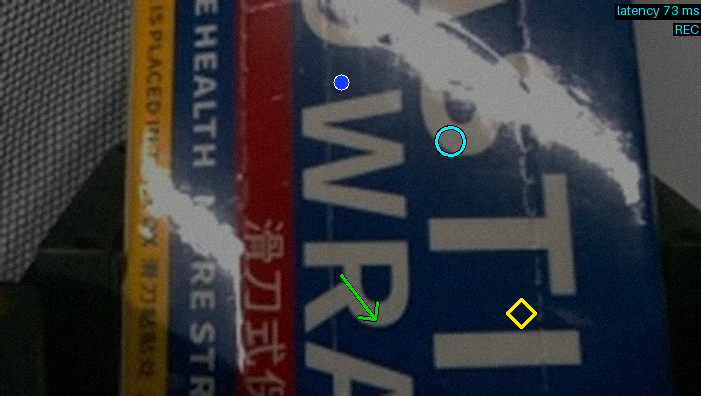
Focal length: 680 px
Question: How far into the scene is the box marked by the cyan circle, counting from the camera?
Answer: 0.071 m

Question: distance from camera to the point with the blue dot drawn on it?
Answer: 0.071 m

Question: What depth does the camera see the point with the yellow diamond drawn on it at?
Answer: 0.070 m

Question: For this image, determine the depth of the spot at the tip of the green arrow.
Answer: 0.069 m

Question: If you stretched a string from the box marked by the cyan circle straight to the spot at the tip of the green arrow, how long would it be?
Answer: 0.020 m

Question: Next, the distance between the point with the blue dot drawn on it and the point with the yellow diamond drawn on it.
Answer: 0.029 m

